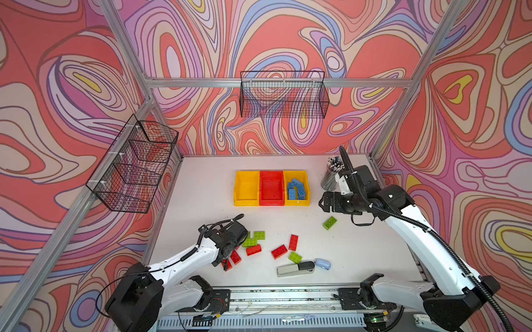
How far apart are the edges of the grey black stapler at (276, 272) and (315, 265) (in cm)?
15.4
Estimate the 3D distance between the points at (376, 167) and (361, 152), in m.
0.135
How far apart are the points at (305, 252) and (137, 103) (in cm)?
97.5
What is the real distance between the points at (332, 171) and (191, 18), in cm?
85.9
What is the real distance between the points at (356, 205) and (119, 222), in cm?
84.4
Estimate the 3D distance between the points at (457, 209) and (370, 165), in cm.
54.5
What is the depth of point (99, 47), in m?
0.695
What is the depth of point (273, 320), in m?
0.708
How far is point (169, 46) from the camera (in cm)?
83.4
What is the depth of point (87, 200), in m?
0.598
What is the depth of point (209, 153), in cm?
128.0
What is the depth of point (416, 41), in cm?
82.9
